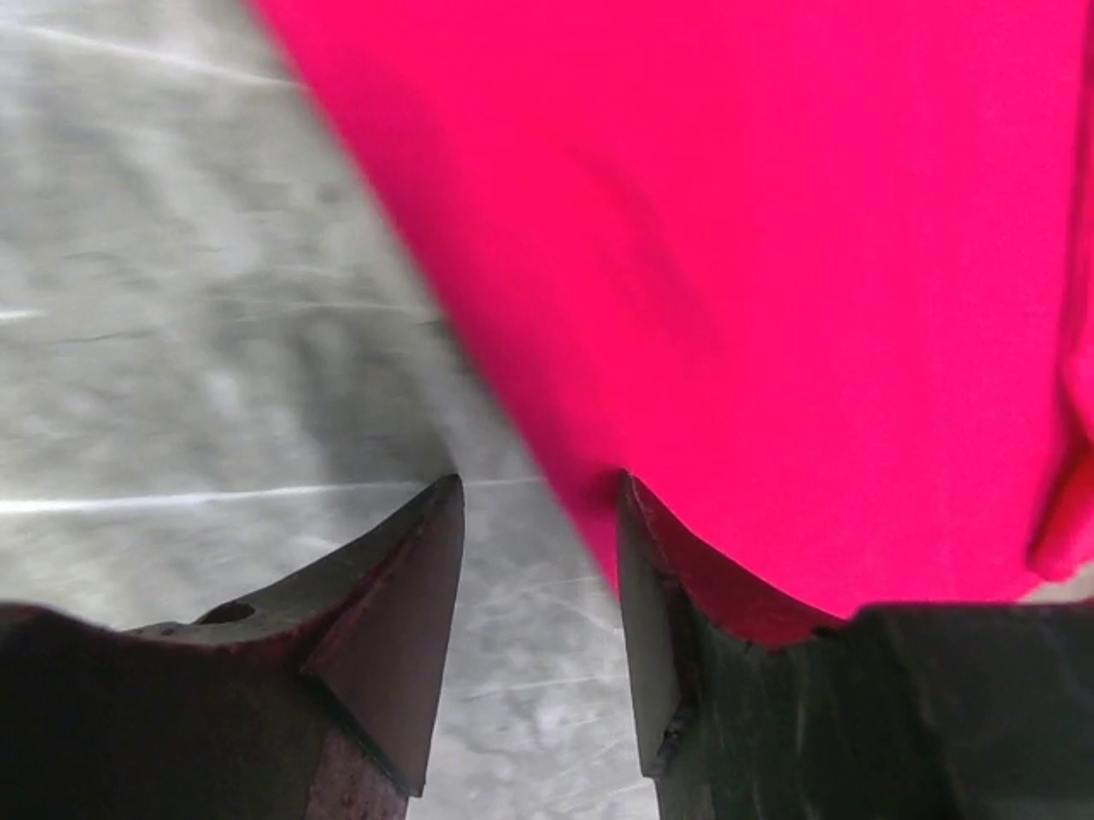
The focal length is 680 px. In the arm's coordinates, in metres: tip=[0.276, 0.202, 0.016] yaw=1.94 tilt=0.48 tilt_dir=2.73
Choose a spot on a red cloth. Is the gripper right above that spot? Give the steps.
Red cloth: at (742, 246)
Spot straight below the gripper: (526, 470)
Error right in the picture ~ 0.048 m
Error up in the picture ~ 0.048 m
Picture right, in the arm's axes = (cos(yaw), sin(yaw)) = (cos(1.94), sin(1.94)) = (-0.361, 0.933)
Picture up, in the arm's axes = (-sin(yaw), cos(yaw)) = (-0.933, -0.361)
Move = error right * picture right + error up * picture up = 0.048 * (-0.361, 0.933) + 0.048 * (-0.933, -0.361) = (-0.062, 0.027) m
Target = tip + move = (0.276, 0.202) + (-0.062, 0.027) = (0.214, 0.229) m
Distance to move = sqrt((-0.062)**2 + 0.027**2) = 0.068 m
Lined up (within 0.02 m)? 0.068 >= 0.02, so no
